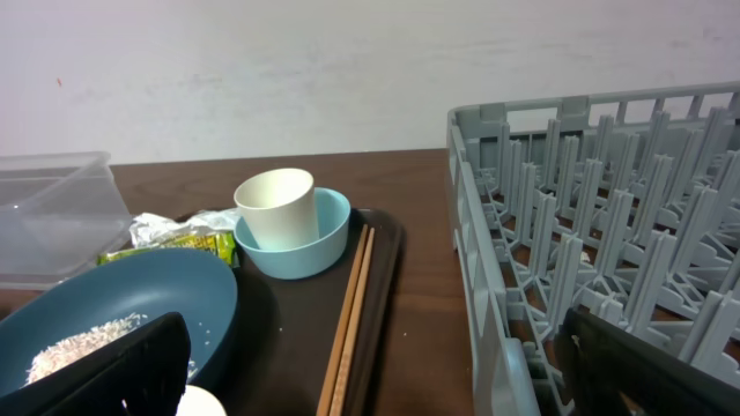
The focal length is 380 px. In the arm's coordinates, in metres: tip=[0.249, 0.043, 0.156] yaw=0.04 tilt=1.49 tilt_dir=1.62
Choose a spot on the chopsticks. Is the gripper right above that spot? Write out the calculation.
Chopsticks: at (347, 312)
Where the gripper would land: below the image
Offset right in the image: about -0.040 m
Offset up in the image: about 0.170 m
Image right, in the arm's axes = (cos(yaw), sin(yaw)) = (cos(0.04), sin(0.04)) = (0.999, 0.040)
Image up, in the arm's axes = (-sin(yaw), cos(yaw)) = (-0.040, 0.999)
Move = offset right * image right + offset up * image up = -0.040 * (0.999, 0.040) + 0.170 * (-0.040, 0.999) = (-0.047, 0.168) m
Goal = tip + move = (0.249, 0.043) + (-0.047, 0.168) = (0.202, 0.211) m
Length of the move = sqrt((-0.047)^2 + 0.168^2) = 0.174 m
Lined up (within 0.02 m)? 0.174 >= 0.02, so no
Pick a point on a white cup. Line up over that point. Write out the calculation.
White cup: at (278, 208)
Where the gripper would land: below the image
Offset right in the image: about -0.089 m
Offset up in the image: about 0.219 m
Image right, in the arm's axes = (cos(yaw), sin(yaw)) = (cos(0.04), sin(0.04)) = (0.999, 0.040)
Image up, in the arm's axes = (-sin(yaw), cos(yaw)) = (-0.040, 0.999)
Move = offset right * image right + offset up * image up = -0.089 * (0.999, 0.040) + 0.219 * (-0.040, 0.999) = (-0.098, 0.215) m
Goal = tip + move = (0.249, 0.043) + (-0.098, 0.215) = (0.151, 0.258) m
Length of the move = sqrt((-0.098)^2 + 0.215^2) = 0.236 m
Lined up already (within 0.02 m)? 0.236 >= 0.02, so no
